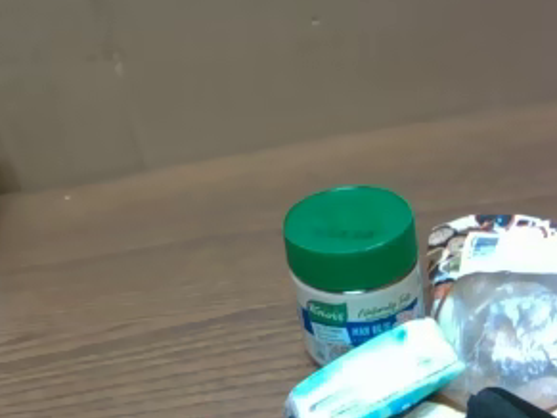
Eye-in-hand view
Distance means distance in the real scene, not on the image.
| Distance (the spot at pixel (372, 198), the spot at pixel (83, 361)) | 20.8 cm |
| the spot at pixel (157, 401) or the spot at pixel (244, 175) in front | the spot at pixel (157, 401) |
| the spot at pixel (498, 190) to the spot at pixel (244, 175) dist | 21.6 cm |
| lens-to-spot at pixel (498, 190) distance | 48.7 cm |
